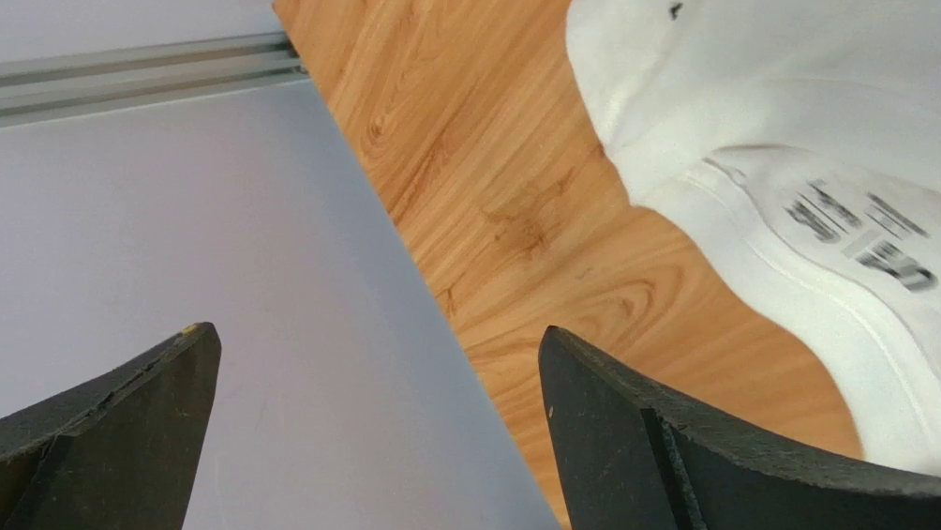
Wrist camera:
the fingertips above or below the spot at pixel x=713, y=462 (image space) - above
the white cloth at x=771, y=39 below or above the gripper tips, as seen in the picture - above
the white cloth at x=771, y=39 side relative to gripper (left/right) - right
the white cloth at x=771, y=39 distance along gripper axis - 116 millimeters
